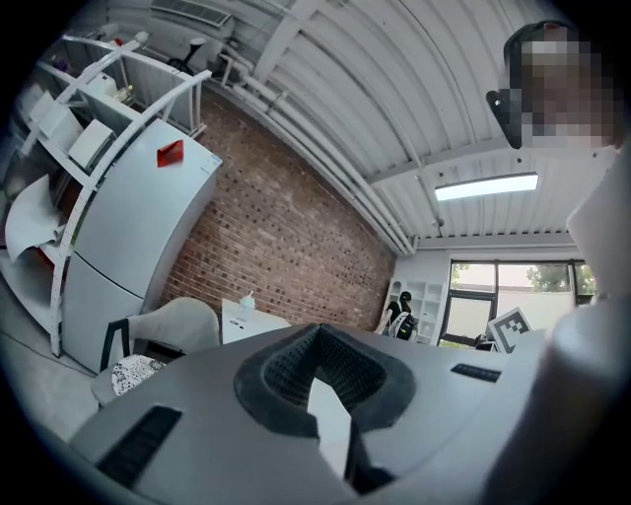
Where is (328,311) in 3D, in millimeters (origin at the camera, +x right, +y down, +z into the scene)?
(148, 816, 1943)

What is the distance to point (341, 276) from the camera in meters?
2.09

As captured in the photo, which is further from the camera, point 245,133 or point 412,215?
point 412,215

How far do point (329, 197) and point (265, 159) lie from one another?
94.7 centimetres

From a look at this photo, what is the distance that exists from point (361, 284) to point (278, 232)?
5.226ft

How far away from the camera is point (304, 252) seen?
172.2cm

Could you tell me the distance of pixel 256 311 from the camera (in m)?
1.22

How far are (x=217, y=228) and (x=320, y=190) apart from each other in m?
1.30

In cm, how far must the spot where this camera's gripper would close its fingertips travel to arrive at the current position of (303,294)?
167.1

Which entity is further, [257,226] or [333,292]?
[333,292]

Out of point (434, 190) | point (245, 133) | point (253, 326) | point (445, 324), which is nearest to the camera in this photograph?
point (253, 326)

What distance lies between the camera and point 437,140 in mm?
1140

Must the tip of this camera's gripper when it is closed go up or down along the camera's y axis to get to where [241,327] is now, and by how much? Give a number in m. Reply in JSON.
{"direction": "down", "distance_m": 0.368}

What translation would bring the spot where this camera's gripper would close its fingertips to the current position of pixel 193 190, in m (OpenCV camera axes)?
(-0.640, -0.361, 0.493)

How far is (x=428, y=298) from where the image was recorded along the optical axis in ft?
7.04

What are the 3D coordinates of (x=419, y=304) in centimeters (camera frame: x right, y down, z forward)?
(175.2, 92.0, 221.6)

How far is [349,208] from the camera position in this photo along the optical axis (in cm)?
221.4

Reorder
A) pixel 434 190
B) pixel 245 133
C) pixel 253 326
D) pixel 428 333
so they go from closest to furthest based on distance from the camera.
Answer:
pixel 253 326 → pixel 245 133 → pixel 434 190 → pixel 428 333

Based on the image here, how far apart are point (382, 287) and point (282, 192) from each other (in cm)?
247.1

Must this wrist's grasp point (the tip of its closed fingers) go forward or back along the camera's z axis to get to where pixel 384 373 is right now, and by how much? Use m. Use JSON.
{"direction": "back", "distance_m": 0.055}

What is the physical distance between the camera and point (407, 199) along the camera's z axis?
2102mm

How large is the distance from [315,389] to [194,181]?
1.07 m

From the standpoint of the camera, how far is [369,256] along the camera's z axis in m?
2.52

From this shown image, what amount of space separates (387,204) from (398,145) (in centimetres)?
109.1

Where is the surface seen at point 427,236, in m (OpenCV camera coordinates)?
(2.281, -0.310, 2.710)

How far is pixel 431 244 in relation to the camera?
2.63 metres
